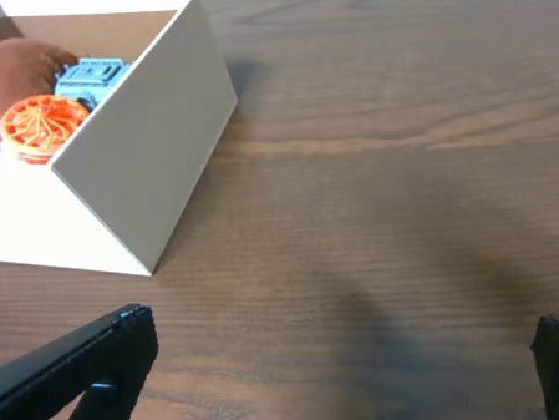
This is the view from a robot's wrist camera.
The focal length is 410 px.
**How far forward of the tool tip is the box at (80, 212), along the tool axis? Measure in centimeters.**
~11.5 centimeters

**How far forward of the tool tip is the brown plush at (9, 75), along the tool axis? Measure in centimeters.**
~22.2 centimeters

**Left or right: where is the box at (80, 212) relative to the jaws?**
Left

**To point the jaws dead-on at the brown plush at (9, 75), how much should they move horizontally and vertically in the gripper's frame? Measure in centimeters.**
Left 23.9 centimeters, up 2.9 centimeters

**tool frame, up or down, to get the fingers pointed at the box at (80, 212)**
Down

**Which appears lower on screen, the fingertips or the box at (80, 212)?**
The fingertips

